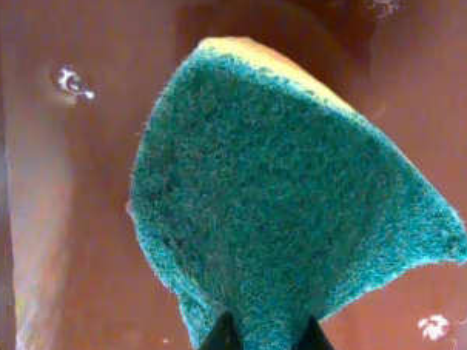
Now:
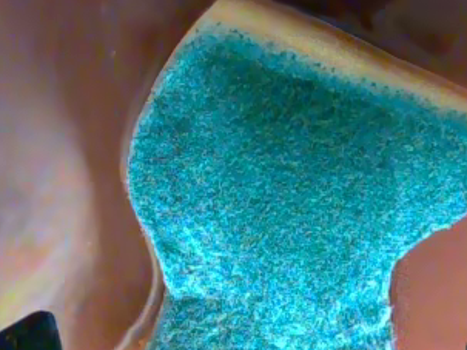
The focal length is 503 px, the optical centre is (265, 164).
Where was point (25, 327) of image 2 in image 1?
on the gripper
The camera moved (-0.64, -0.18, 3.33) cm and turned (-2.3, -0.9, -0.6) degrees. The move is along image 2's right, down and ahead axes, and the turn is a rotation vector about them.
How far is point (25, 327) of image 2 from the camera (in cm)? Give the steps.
Match in image 1: it moves with the camera, so can't triangulate
Estimated depth ≈ 8.3 cm
